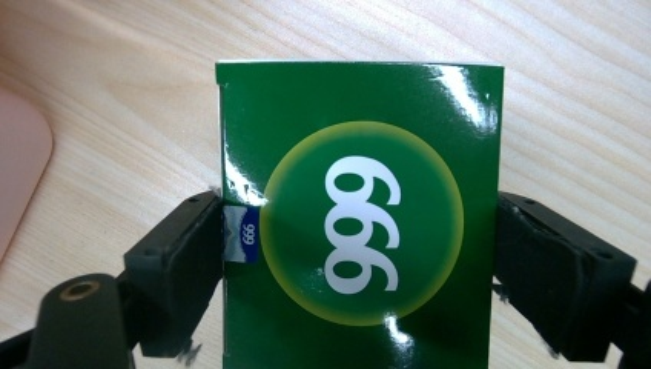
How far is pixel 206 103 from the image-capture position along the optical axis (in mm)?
161

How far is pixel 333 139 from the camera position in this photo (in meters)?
0.08

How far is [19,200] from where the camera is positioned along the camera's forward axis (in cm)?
15.6

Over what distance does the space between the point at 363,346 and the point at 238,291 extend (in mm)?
33

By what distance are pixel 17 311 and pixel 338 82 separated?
20.6 centimetres

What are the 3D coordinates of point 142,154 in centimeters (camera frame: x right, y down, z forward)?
(-9.0, -1.4, 16.3)

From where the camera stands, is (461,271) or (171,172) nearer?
(461,271)

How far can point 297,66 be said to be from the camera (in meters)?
0.07

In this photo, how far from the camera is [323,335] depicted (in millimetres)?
80

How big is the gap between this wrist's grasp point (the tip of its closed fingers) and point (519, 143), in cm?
10.3

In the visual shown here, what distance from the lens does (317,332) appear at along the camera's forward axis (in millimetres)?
80

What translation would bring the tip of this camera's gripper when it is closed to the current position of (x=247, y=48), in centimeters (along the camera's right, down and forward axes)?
(-4.5, -7.1, 4.6)

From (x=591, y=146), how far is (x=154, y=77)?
215mm

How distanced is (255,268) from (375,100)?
0.05 meters

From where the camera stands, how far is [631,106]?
6.29 inches

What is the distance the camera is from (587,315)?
6.1 centimetres

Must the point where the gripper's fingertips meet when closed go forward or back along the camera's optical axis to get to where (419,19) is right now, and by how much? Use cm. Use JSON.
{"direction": "forward", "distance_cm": 4.4}

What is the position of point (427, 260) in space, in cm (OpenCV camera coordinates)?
(2.4, 1.8, 7.8)

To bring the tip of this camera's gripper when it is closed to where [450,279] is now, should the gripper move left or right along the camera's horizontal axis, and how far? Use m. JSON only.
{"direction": "right", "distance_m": 0.021}

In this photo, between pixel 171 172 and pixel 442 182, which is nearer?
pixel 442 182

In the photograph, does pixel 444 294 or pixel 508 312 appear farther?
pixel 508 312

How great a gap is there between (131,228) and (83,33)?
9.6 cm

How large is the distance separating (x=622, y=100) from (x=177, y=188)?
220 mm

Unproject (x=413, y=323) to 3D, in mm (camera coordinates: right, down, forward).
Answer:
(21, 33, 79)

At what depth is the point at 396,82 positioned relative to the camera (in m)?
0.07
